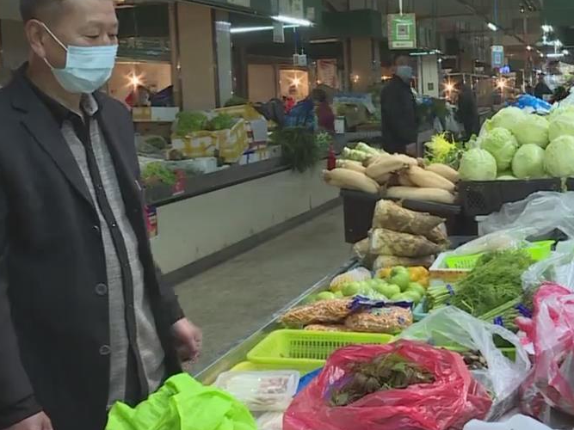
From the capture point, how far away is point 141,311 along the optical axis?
210 cm

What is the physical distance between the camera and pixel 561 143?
345 centimetres

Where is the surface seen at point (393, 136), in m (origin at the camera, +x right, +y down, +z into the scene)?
(1.23, -0.91, 8.77)

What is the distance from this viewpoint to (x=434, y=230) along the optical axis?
11.1 ft

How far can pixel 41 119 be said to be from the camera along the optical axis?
1938 mm

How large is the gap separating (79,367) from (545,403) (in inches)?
44.0

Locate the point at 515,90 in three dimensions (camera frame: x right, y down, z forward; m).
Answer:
(6.95, -3.78, 22.67)

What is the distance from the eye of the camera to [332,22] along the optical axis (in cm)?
1557

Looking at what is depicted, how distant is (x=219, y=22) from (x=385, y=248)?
7667mm

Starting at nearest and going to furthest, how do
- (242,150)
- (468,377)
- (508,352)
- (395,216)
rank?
(468,377)
(508,352)
(395,216)
(242,150)

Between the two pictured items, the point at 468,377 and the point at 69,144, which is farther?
the point at 69,144

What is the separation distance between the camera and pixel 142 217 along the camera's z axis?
2.13 meters

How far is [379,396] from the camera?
4.68 ft

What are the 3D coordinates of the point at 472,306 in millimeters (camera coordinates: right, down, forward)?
(547, 272, 2238)

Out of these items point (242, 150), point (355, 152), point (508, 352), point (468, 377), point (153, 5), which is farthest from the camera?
point (153, 5)

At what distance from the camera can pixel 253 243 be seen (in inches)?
339

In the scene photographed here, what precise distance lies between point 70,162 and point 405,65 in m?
6.88

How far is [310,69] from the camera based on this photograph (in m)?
18.5

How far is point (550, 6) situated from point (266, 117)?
13.2ft

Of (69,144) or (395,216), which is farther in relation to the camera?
(395,216)

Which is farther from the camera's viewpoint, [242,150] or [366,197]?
[242,150]

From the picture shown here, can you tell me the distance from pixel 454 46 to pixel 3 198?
22.5m

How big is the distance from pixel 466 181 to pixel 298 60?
26.8 feet
